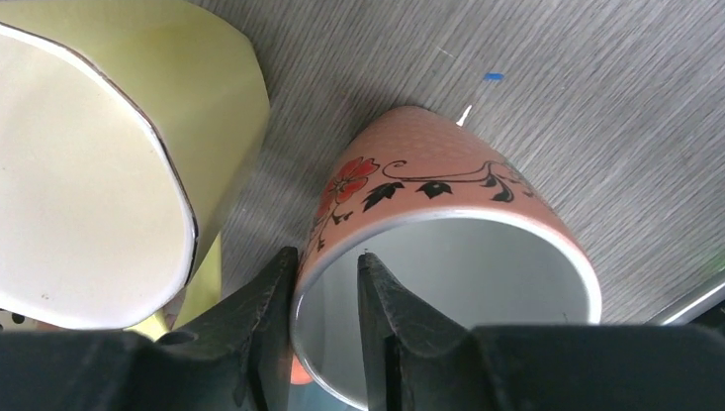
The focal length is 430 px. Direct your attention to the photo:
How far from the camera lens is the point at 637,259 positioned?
221 mm

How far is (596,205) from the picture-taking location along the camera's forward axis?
20.8cm

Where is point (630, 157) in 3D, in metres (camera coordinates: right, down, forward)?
(0.118, -0.021, 0.196)

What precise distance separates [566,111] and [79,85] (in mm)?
192

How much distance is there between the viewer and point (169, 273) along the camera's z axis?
0.335 feet

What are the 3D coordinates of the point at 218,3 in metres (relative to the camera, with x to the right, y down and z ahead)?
(-0.060, -0.084, 0.175)

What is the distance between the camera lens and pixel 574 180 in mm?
203

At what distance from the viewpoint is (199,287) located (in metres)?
0.156

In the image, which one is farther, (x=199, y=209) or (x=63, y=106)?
(x=63, y=106)

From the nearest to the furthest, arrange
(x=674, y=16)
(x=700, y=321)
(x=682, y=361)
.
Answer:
(x=682, y=361)
(x=674, y=16)
(x=700, y=321)

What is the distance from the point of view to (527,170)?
7.96 inches

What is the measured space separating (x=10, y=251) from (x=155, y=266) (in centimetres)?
4.8

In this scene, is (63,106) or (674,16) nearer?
(63,106)

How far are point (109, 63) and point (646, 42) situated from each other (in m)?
0.187

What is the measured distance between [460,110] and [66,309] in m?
0.163

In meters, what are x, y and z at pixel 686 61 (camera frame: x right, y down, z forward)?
(0.127, -0.056, 0.175)

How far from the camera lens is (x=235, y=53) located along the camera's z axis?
0.148 metres

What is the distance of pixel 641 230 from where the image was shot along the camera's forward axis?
213 mm

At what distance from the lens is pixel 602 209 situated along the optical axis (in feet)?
0.686

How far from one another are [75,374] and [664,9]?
210 mm

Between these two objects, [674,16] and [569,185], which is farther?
[569,185]

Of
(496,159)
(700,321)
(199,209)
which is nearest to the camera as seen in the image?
(199,209)

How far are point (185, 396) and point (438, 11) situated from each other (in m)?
0.167
